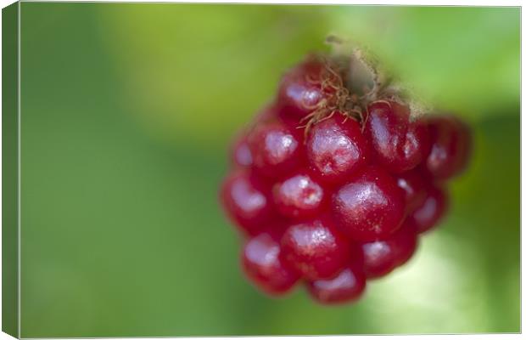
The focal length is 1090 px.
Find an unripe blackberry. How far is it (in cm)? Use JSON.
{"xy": [338, 179], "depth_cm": 7.5}
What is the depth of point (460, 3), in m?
0.079
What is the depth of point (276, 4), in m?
0.090
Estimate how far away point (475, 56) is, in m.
0.074
